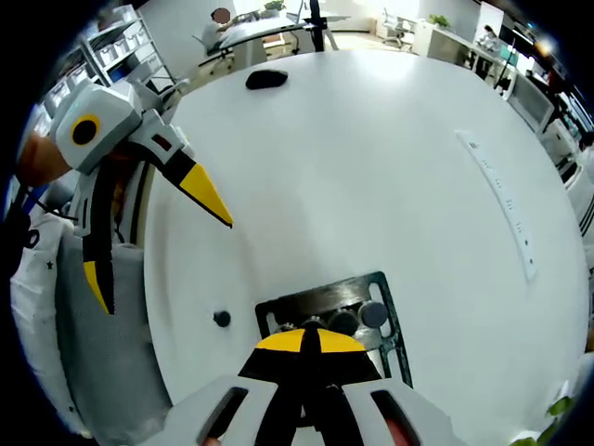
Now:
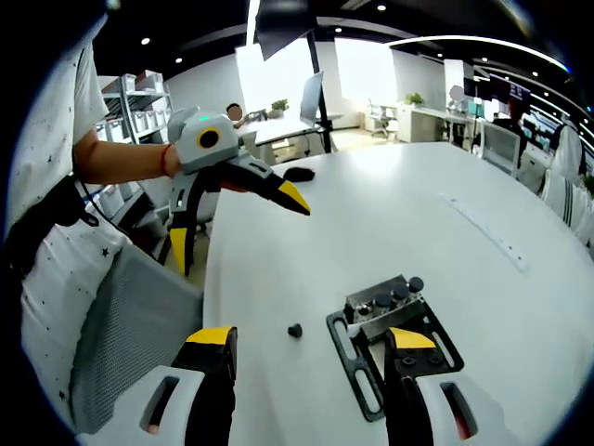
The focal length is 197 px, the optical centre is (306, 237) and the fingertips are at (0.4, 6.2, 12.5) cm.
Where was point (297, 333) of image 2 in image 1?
[223, 322]
